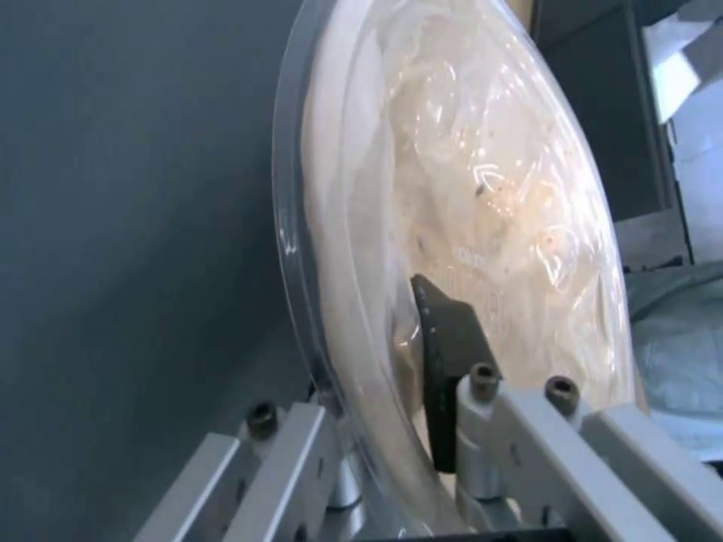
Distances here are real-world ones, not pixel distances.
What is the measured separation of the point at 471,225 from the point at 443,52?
6.4 centimetres

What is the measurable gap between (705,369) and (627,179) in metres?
0.696

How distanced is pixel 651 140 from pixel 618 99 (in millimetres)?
52

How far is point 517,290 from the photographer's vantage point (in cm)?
18.9

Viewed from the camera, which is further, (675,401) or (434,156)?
(675,401)

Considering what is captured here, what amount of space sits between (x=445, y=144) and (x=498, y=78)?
0.041m

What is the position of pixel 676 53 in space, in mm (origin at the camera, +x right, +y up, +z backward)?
(333, 175, -384)

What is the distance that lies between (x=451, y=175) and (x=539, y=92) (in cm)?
6.2

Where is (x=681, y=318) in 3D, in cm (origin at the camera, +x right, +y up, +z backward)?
(83.9, -8.4, -95.4)

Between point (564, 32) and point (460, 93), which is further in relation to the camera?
point (564, 32)

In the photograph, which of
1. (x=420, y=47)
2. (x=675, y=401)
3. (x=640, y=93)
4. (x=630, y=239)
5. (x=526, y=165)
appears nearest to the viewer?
(x=420, y=47)

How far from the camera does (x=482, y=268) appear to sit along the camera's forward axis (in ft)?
0.607

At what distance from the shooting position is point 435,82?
173mm

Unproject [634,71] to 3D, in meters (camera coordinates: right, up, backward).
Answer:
(0.256, 0.143, -0.340)

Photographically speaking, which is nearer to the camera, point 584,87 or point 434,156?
point 434,156

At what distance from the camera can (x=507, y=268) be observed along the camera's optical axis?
0.619 ft

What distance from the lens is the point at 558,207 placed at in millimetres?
194

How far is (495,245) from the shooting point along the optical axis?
0.188 m

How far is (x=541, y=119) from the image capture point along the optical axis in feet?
0.639

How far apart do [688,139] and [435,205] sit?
9.217ft

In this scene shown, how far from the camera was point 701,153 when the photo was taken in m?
2.152

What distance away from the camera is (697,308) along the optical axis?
3.088 ft

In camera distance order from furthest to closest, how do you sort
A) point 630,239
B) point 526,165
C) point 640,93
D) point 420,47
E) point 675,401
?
point 630,239
point 675,401
point 640,93
point 526,165
point 420,47
